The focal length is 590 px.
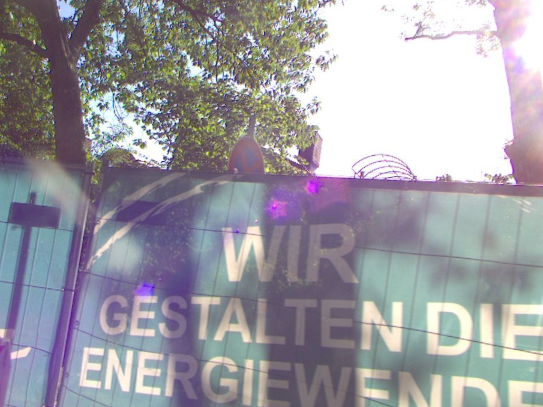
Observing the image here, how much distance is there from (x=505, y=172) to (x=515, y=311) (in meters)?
7.84

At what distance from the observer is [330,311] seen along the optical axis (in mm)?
2254

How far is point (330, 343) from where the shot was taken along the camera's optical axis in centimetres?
224

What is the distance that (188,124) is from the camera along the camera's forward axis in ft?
24.1

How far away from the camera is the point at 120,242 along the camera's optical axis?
2.75 meters

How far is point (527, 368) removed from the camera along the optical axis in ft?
6.54

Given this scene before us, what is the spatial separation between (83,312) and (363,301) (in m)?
1.33

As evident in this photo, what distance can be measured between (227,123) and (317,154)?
744 inches

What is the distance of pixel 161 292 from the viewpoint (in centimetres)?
257

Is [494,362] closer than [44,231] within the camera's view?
Yes

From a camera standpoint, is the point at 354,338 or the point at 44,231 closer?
the point at 354,338

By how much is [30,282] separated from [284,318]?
4.52 feet

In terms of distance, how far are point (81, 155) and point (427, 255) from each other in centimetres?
668

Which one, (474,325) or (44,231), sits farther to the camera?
(44,231)

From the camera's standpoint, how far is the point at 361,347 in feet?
7.14

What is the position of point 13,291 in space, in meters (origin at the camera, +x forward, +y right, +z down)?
(2.83, -1.30, 0.42)

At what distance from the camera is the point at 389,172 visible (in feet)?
89.9

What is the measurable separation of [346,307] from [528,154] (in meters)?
5.99

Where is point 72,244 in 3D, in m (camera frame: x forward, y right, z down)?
(2.85, -0.99, 0.19)

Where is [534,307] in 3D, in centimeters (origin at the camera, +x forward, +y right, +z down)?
(205, 85, 33)

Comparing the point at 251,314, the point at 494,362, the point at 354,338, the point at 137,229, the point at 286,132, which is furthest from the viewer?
the point at 286,132

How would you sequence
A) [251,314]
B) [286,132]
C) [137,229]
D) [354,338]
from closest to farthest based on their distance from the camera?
[354,338], [251,314], [137,229], [286,132]

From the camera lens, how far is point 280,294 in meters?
2.38
